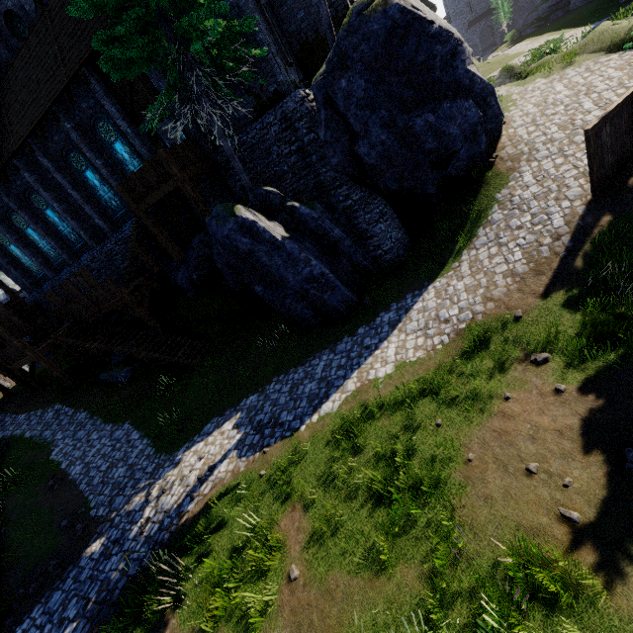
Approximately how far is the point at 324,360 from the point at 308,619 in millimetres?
7251

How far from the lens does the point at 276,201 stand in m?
12.9

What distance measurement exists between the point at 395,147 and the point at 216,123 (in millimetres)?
6795

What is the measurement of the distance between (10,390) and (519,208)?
103 feet

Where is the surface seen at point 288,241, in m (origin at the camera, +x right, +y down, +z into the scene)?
(-1.09, -2.90, 12.28)

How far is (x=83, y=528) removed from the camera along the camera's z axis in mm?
11406

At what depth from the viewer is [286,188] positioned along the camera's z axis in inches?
590

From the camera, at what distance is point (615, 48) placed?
45.3ft

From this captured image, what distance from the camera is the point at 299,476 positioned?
8453 mm

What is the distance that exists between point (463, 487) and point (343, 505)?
2.64 meters

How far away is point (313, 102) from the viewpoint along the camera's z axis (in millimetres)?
13016

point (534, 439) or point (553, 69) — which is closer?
point (534, 439)

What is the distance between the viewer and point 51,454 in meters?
15.4

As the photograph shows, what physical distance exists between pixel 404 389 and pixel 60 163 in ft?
71.9

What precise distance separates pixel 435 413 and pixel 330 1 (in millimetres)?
17051

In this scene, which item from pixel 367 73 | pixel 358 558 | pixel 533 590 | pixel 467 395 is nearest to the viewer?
pixel 533 590

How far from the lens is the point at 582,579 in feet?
14.6

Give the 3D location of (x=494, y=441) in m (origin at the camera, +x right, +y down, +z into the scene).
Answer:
(3.71, 2.61, 6.61)

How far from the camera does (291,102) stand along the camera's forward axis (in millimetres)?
13047

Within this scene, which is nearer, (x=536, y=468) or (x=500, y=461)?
(x=536, y=468)

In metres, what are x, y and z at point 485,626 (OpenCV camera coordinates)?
(2.40, 4.42, 4.51)

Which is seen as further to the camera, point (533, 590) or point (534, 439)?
point (534, 439)

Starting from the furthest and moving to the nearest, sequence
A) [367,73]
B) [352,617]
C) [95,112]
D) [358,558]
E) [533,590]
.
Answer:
[95,112] > [367,73] > [358,558] > [352,617] > [533,590]
